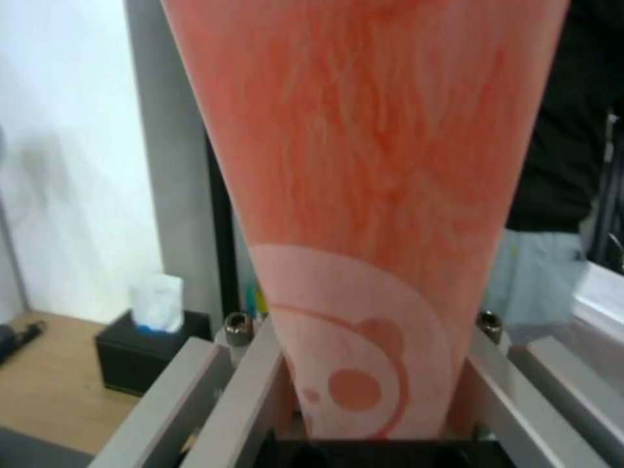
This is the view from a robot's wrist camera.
- the surface at (x=158, y=168) observed depth (inches): 27.7
- the surface at (x=598, y=151) observed depth (inches): 30.1
- the surface at (x=23, y=140) observed depth (inches): 31.3
- the surface at (x=75, y=218) observed depth (inches): 31.6
- the surface at (x=500, y=272) observed depth (inches): 33.7
- the surface at (x=38, y=275) observed depth (inches): 35.6
- the surface at (x=132, y=240) distance from viewpoint (inches): 29.8
- dist the surface at (x=75, y=218) to the surface at (x=158, y=168) (inches): 11.8
